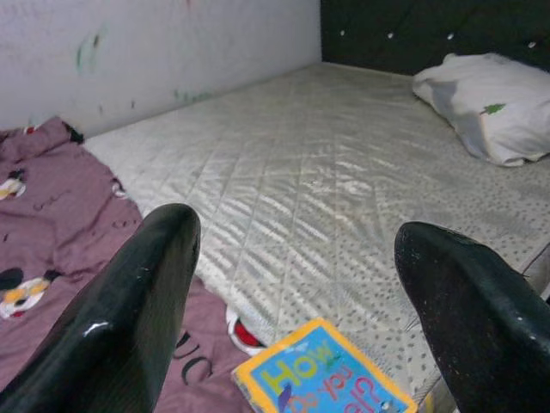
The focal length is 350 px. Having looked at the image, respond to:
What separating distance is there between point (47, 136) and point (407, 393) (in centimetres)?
123.5

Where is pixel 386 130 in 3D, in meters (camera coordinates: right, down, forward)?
(0.359, -0.246, 1.128)

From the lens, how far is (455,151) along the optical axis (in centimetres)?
97.6

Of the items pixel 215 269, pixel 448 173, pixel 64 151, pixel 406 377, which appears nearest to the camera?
pixel 406 377

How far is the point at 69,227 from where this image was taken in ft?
2.576

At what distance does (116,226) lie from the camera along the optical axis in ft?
2.559

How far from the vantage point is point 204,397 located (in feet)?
1.401

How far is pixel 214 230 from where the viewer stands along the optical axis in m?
0.781

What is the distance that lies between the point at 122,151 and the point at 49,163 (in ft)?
0.697

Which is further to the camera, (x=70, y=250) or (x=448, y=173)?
(x=448, y=173)

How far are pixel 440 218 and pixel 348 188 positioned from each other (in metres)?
0.221

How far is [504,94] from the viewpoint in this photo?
36.18 inches

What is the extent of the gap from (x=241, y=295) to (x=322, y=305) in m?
0.145

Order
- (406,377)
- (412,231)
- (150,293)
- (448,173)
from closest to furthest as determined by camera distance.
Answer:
(150,293), (412,231), (406,377), (448,173)

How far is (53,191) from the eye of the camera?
924 mm

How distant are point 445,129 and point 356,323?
79.9 cm

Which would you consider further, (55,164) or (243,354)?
(55,164)

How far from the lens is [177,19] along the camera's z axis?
137.9cm

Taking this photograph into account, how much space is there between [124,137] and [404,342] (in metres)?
1.159

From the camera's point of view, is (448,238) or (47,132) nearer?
(448,238)

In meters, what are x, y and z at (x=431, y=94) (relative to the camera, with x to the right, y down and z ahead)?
(0.539, -0.387, 1.198)

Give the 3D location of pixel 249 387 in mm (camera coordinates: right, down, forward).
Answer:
(-34, 239, 461)

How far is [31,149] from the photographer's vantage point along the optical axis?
1.108 meters
